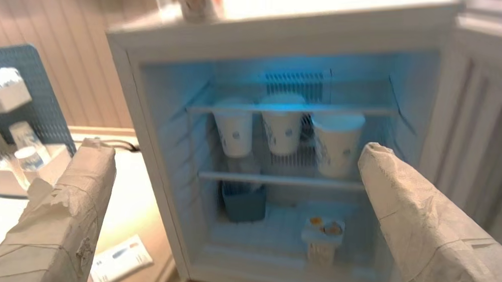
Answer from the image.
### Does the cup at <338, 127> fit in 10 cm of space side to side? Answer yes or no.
yes

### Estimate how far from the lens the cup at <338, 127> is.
approximately 45.8 cm

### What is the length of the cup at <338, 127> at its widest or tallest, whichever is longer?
approximately 9.7 cm

